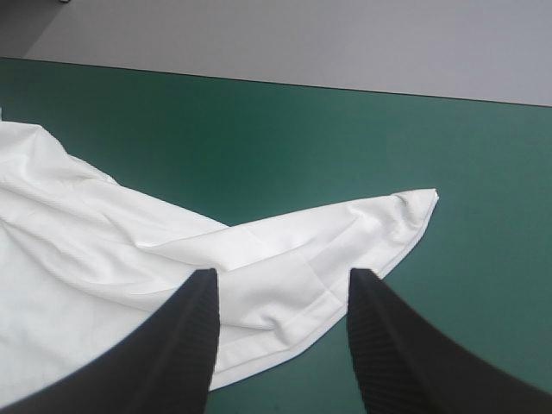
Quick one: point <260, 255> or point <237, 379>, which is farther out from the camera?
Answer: point <260, 255>
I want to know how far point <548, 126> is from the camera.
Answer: 19.6 in
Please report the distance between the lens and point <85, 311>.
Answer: 16.7 in
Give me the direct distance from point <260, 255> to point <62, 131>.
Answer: 13.7 in
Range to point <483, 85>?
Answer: 21.6 in
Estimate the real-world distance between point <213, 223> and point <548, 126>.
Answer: 15.8 in
